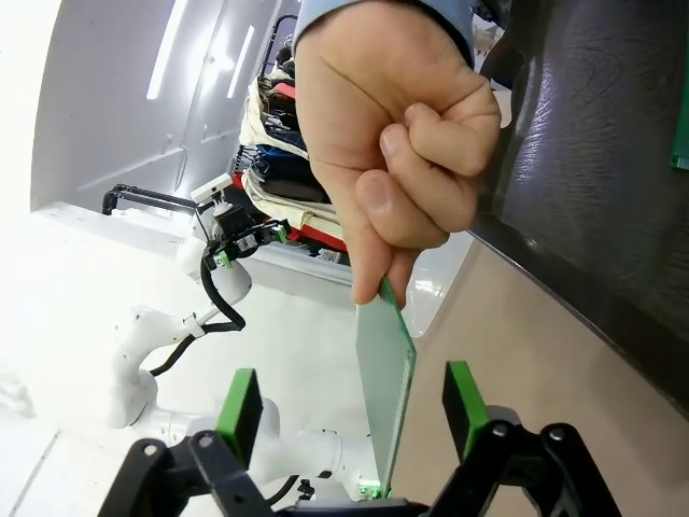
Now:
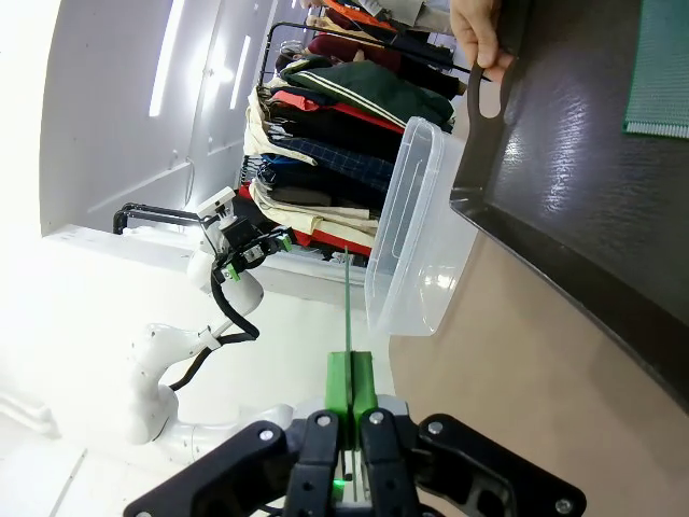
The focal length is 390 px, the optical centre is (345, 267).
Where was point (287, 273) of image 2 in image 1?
[273, 266]
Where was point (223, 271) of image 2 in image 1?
[215, 258]
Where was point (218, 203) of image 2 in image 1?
[214, 189]
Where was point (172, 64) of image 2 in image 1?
[174, 48]
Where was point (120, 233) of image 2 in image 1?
[108, 213]
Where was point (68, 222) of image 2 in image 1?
[57, 199]
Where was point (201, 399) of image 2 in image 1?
[178, 386]
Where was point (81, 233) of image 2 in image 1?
[70, 210]
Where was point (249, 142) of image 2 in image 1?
[245, 132]
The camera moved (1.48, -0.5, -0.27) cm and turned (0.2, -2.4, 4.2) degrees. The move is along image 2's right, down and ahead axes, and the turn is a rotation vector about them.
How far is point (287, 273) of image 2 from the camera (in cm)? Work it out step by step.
Match in image 1: (273, 266)
Lens distortion: small
Without the rotation = (273, 266) rotated by (-0.2, 2.4, -4.2) degrees = (290, 272)
Shift in x = 290 - 287 = 3 px, too small to triangulate
Estimated depth ~ 207.7 cm
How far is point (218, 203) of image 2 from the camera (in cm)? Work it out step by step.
Match in image 1: (214, 189)
Lens distortion: too large to triangulate
Estimated depth ~ 67.1 cm
